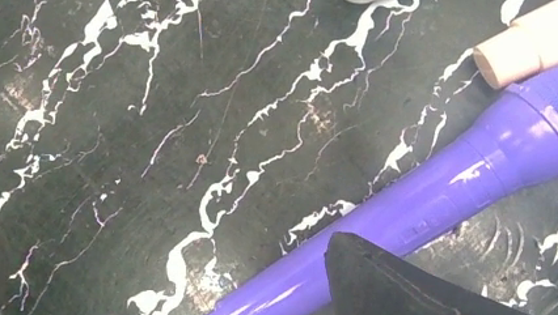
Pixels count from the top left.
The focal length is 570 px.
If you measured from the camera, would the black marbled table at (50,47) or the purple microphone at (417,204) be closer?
purple microphone
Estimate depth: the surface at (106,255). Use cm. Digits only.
33.4
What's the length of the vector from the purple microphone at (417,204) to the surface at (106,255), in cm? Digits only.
18.0
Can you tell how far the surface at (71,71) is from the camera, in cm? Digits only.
35.3
